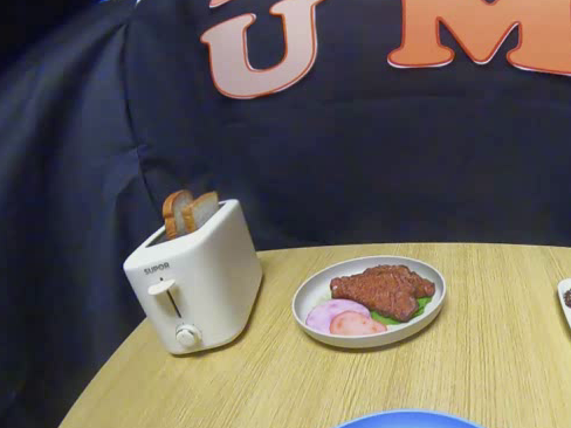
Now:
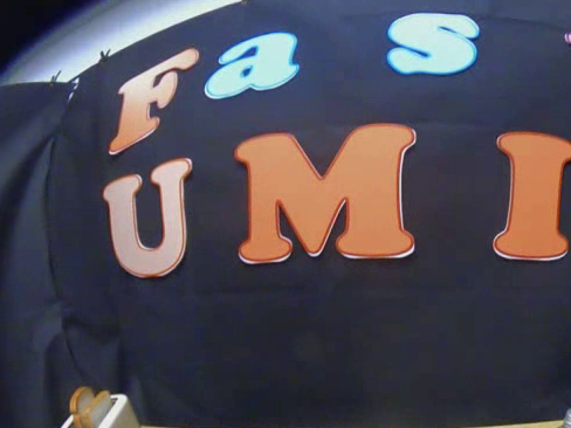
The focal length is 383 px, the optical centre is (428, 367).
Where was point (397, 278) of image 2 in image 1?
[569, 98]
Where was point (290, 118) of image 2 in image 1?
out of view
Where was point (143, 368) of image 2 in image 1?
[241, 196]
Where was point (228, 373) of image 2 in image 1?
[358, 190]
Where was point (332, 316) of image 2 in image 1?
[498, 125]
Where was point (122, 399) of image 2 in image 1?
[231, 203]
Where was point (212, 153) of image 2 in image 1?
out of view
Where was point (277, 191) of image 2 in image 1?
[437, 10]
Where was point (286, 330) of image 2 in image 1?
[440, 138]
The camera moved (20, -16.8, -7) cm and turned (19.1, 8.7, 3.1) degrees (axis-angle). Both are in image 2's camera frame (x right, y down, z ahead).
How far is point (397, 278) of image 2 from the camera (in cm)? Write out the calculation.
Match in image 1: (569, 98)
Lens distortion: too large to triangulate
Estimated depth ≈ 71.7 cm
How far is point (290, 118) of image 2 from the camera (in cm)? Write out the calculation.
Match in image 1: out of view, so can't triangulate
Estimated depth ≈ 55.1 cm
